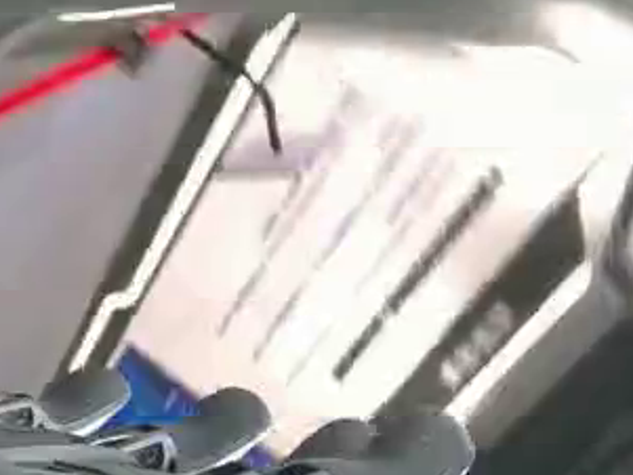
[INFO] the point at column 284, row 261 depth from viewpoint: 21 ft
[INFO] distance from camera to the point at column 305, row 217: 20 ft
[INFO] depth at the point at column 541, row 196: 18 ft
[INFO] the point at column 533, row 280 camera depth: 19 ft
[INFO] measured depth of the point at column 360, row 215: 20 ft
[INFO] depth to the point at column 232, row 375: 23 ft
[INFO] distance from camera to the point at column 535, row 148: 18 ft
